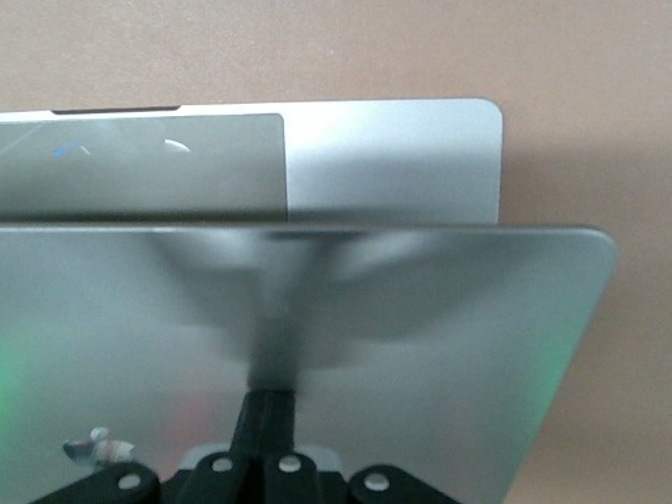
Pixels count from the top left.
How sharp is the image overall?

The image is somewhat soft and lacks fine detail.

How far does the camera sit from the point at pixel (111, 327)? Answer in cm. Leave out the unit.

14

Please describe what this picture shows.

A close view shows a black gripper with round metal fasteners in front of a shiny grey panel, with part of a silver laptop behind it on a plain tan surface.

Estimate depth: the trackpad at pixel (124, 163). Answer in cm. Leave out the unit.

21

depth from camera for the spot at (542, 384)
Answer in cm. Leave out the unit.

15

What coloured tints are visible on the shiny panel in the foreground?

The panel shows faint green and red tints.

